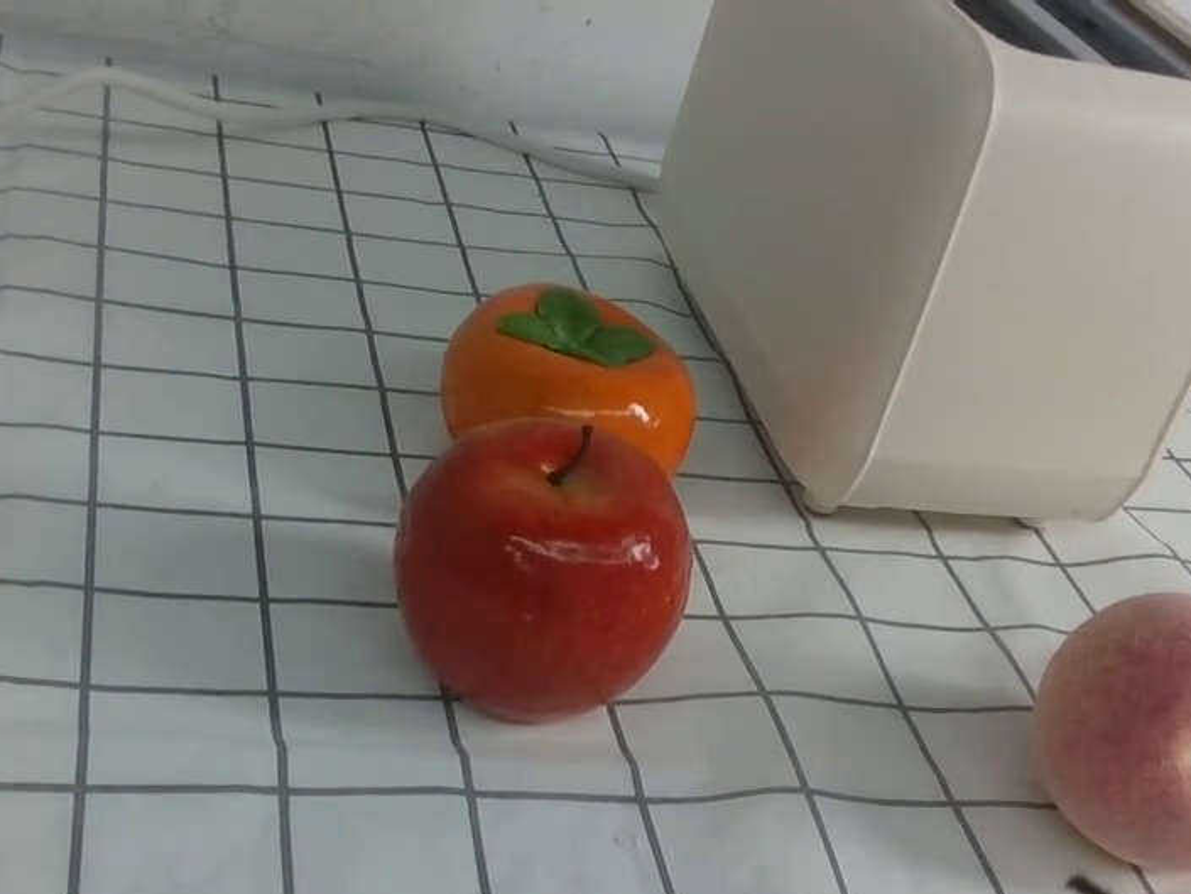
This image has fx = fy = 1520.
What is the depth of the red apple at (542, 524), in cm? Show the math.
Real size ≈ 7.7 cm
Edge pixels: (542, 419), (542, 720)
Size in the image = 720 − 419 = 301 px
Depth = focal length × real size ÷ size in the image = 1520 × 7.7 ÷ 301 = 38.9 cm
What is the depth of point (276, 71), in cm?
73.2
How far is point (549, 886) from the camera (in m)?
0.366
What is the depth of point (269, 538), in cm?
44.6
